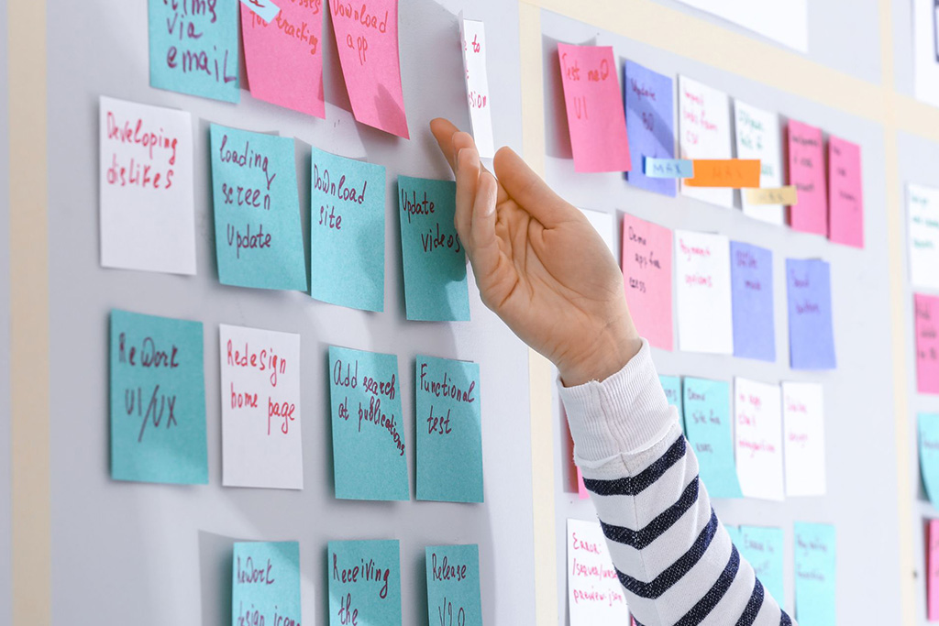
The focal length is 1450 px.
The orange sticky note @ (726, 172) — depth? Somewhere near 88.8 cm.
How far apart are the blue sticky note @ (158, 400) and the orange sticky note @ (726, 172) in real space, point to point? My estimate is 40.0 cm.
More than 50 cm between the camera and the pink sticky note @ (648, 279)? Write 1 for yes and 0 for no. 1
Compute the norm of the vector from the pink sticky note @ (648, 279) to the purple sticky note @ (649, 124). About 9.3 cm apart.
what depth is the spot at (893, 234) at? The camera is 102.5 cm from the spot at (893, 234).
